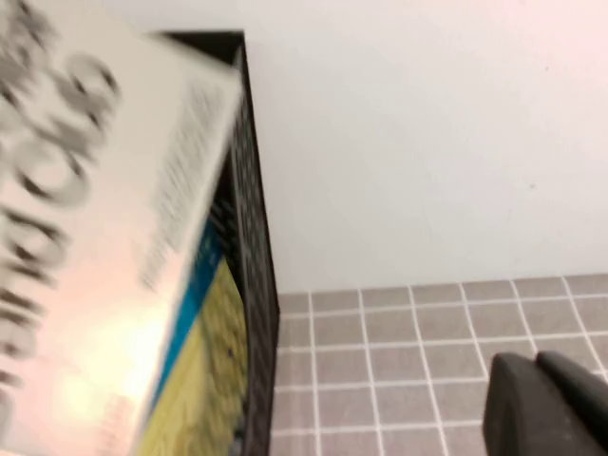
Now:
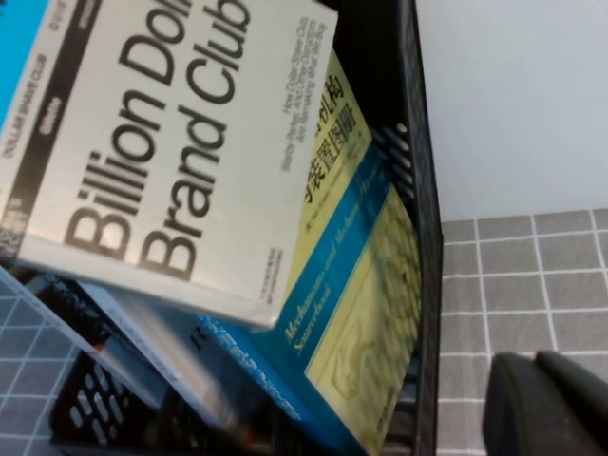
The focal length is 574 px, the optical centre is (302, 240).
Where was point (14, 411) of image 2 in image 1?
out of view
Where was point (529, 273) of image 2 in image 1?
[356, 346]
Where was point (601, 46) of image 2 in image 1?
[415, 141]
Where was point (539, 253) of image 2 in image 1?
[365, 326]
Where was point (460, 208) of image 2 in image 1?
[296, 280]
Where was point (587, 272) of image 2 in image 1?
[406, 345]
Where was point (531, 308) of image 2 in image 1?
[357, 381]
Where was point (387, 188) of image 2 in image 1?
[219, 261]
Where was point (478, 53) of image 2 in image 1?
[308, 138]
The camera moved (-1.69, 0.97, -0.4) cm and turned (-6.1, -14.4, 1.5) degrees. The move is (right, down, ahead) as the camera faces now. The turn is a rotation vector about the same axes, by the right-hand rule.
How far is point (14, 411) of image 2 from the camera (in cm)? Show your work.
Same point in image 1: out of view, so can't triangulate
Depth by eye ~ 52.5 cm
